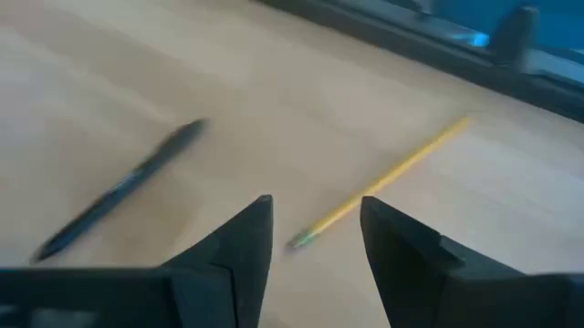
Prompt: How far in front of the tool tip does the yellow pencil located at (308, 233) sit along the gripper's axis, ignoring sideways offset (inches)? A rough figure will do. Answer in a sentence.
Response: In the gripper's forward direction, the gap from the tips to the yellow pencil located at (308, 233) measures 3 inches.

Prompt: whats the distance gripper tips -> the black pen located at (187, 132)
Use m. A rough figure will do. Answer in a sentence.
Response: The separation between the fingertips and the black pen located at (187, 132) measures 0.16 metres.

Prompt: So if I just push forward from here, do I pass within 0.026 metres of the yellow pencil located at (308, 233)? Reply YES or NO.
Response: NO.

